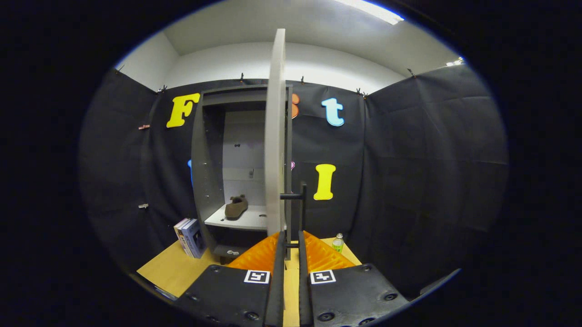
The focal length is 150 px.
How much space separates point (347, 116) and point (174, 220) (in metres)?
1.54

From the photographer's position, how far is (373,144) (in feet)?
3.21

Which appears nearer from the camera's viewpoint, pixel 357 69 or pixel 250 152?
pixel 250 152

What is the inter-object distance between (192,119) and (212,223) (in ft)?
2.50

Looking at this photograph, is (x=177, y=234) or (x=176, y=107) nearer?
(x=177, y=234)

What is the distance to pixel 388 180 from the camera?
2.752 feet

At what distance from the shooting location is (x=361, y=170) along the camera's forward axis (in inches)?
42.43

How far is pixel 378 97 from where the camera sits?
874 mm

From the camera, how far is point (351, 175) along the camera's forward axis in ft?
3.50

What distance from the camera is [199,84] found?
0.74 meters

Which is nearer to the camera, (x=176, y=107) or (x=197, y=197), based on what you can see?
(x=197, y=197)

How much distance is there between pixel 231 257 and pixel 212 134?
2.134ft

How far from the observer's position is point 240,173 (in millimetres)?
761

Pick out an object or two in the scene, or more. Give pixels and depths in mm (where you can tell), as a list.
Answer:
- wooden table [168, 272]
- small clear bottle [337, 243]
- grey shoe cabinet [207, 181]: 563 mm
- white shelf [245, 220]: 574 mm

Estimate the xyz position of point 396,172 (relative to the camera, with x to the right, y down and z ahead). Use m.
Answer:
(0.634, 0.024, 0.779)

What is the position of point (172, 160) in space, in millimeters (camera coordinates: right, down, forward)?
(-809, -67, 740)

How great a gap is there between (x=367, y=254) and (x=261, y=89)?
4.536 feet

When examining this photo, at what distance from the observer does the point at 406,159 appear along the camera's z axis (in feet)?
2.31
